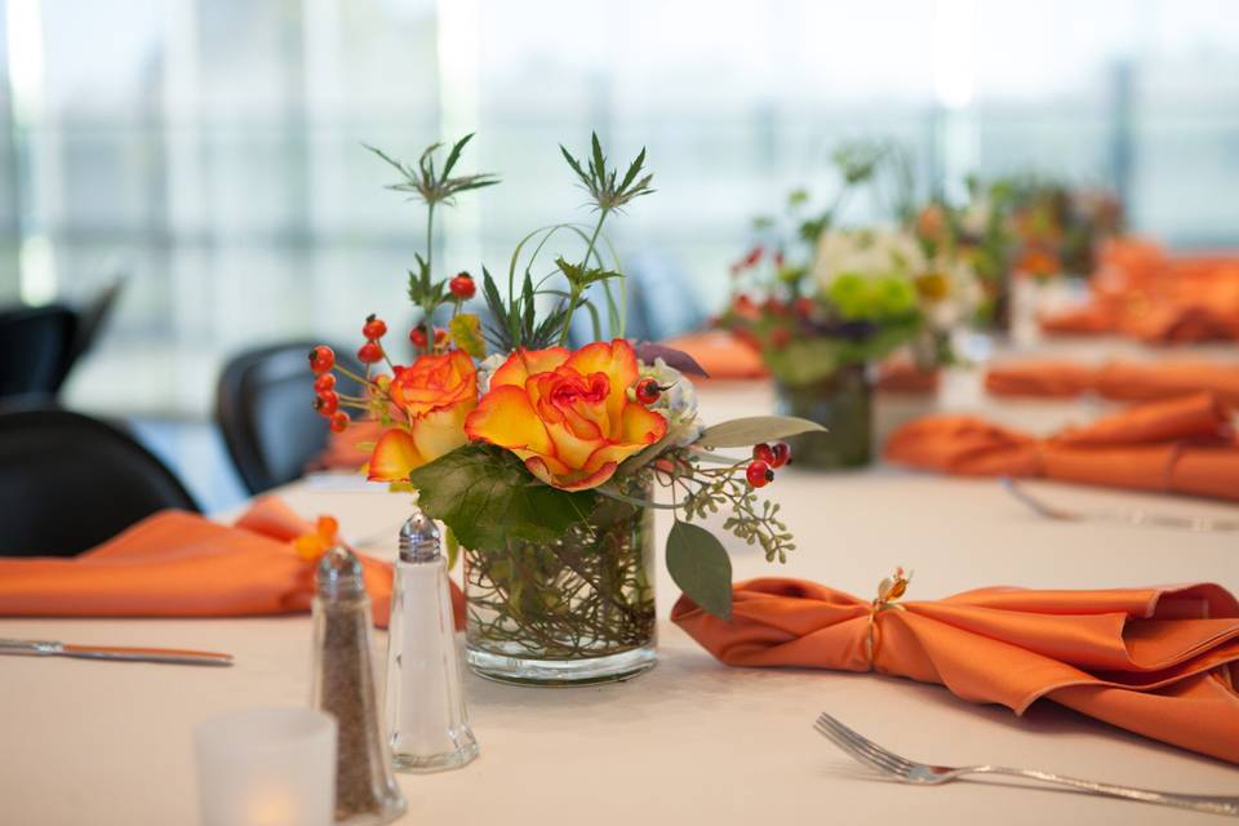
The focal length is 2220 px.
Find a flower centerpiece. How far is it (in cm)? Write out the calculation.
Pixel: (558, 445)
Edge pixels: (426, 151), (651, 662)
Span in the image = √((651 - 426)² + (662 - 151)²) = 558 px
Real span ≈ 33.9 cm
Distance = focal length × real span / span in the image = 2220 × 33.9 / 558 = 134.9 cm
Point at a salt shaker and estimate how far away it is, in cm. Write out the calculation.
Pixel: (423, 660)
Edge pixels: (416, 510), (431, 771)
Span in the image = √((431 - 416)² + (771 - 510)²) = 261 px
Real span ≈ 14.7 cm
Distance = focal length × real span / span in the image = 2220 × 14.7 / 261 = 125.0 cm
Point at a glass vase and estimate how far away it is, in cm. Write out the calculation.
Pixel: (565, 603)
Edge pixels: (467, 652), (653, 556)
Span in the image = √((653 - 467)² + (652 - 556)²) = 209 px
Real span ≈ 12.9 cm
Distance = focal length × real span / span in the image = 2220 × 12.9 / 209 = 137.0 cm
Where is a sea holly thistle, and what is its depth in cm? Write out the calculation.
Pixel: (433, 195)
Edge pixels: (430, 347), (435, 143)
Span in the image = √((435 - 430)² + (347 - 143)²) = 204 px
Real span ≈ 12.6 cm
Distance = focal length × real span / span in the image = 2220 × 12.6 / 204 = 137.1 cm
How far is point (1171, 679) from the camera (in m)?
1.31
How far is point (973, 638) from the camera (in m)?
1.38
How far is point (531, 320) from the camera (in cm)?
137.9
